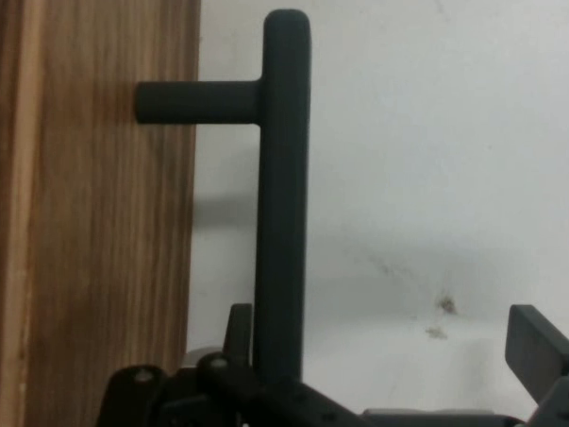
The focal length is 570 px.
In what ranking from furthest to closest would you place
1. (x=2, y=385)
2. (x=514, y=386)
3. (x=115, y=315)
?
(x=514, y=386) → (x=115, y=315) → (x=2, y=385)

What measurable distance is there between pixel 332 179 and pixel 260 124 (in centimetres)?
7.8

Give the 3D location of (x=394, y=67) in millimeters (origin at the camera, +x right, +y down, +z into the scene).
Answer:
(47, -62, 244)

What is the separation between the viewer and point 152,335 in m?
0.20

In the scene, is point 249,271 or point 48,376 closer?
point 48,376

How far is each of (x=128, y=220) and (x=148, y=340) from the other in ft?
0.15

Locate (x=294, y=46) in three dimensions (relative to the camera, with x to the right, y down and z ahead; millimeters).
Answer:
(3, -49, 168)

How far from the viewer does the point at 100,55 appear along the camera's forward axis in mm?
163

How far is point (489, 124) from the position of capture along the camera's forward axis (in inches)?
9.30

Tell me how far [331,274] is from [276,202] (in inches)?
3.34

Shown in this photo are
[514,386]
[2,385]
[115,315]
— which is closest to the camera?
[2,385]

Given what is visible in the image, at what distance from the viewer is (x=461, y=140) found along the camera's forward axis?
23.7 centimetres

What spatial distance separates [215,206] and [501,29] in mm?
141

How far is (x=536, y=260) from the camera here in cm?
22.8

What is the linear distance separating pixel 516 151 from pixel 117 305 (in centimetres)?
16.5

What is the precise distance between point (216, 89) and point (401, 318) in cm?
12.0

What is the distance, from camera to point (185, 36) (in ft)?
0.78

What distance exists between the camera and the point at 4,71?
0.423ft

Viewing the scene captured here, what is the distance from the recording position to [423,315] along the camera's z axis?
0.23 meters

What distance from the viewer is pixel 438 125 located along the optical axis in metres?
0.24

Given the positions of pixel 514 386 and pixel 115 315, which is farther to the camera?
pixel 514 386

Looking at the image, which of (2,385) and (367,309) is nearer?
(2,385)

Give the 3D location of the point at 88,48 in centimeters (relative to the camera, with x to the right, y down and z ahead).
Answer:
(-5.3, -4.5, 15.7)
